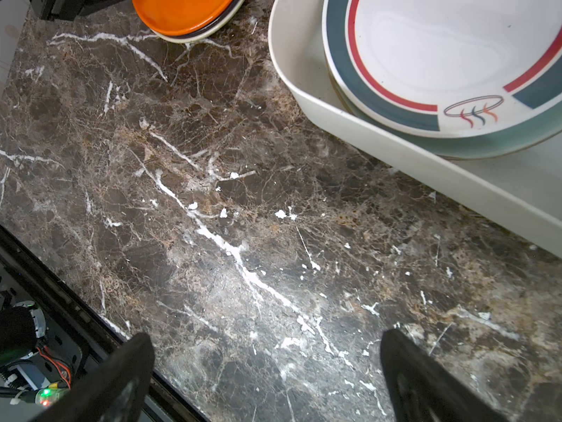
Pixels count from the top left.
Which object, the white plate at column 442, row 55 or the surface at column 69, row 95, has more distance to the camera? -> The more distant is the surface at column 69, row 95.
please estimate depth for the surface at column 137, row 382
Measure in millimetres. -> I'd say 82 millimeters.
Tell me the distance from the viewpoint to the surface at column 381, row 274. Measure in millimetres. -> I'd say 210 millimeters.
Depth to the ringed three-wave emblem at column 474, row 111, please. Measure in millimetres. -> About 169 millimeters.
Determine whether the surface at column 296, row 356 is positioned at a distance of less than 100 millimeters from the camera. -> No.
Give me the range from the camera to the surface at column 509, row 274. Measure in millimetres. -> Its depth is about 188 millimeters.
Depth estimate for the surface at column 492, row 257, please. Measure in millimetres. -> It's 190 millimeters away.
